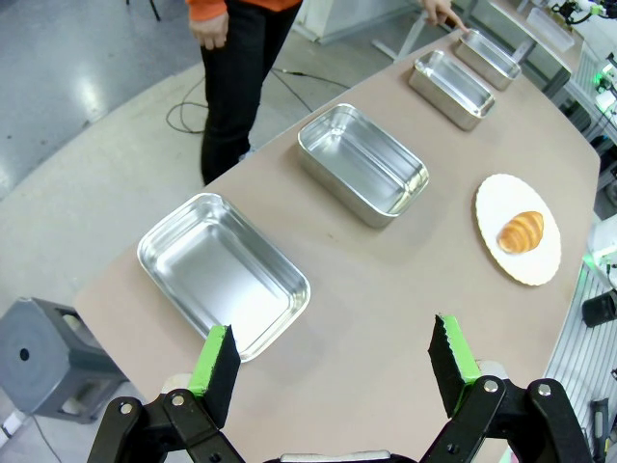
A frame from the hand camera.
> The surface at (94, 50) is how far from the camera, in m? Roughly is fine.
approx. 1.66 m
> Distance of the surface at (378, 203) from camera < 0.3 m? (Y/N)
N
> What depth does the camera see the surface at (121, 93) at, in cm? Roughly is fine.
approx. 157 cm
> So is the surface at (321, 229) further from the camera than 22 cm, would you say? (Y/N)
Y
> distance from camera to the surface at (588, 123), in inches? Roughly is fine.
approx. 60 in
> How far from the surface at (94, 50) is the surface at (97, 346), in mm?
approx. 1752 mm
